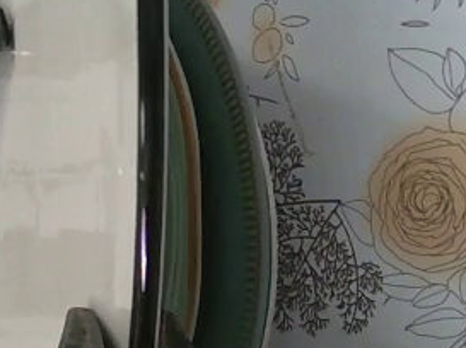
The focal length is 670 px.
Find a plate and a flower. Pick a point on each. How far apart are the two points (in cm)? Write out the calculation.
Plate: at (236, 202), depth ≈ 16.8 cm
Flower: at (441, 185), depth ≈ 17.9 cm
Difference in the image plane ≈ 5.7 cm
Depth difference = 17.9 - 16.8 = 1.1 cm
Total distance = √(difference in the image plane² + depth difference²) = √(5.7² + 1.1²) = 5.8 cm
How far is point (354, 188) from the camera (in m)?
0.20
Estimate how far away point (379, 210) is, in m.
0.19
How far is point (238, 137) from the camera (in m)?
0.17
